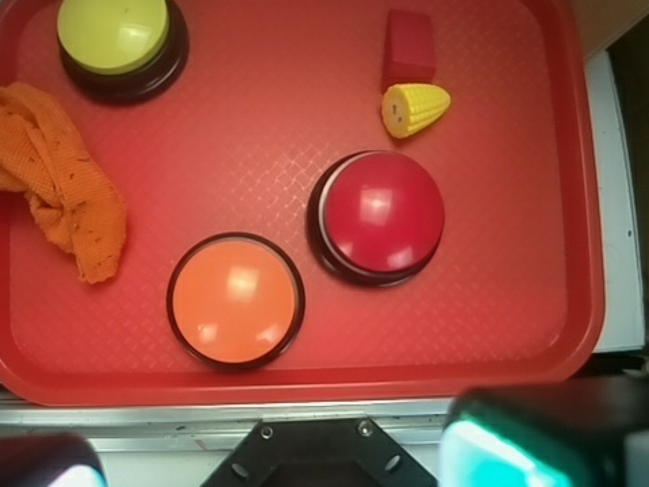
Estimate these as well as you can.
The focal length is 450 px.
### What's the orange button at (235, 300)'s width in centimetres?
7.9

### how far apart the red button at (380, 217) and the corn at (414, 107)
Use centimetres.
7.2

### depth from camera for the yellow button at (115, 23)
Use centimetres.
26.1

### Which has more distance from the camera: the cloth or the red block?
red block

